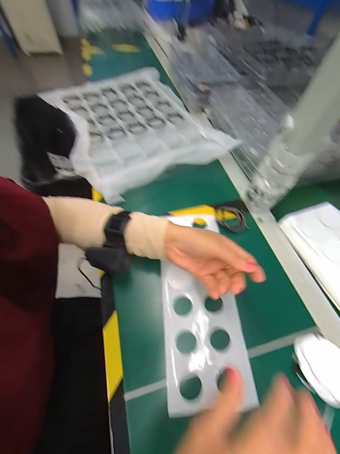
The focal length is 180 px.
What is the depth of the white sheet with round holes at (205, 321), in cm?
28.6
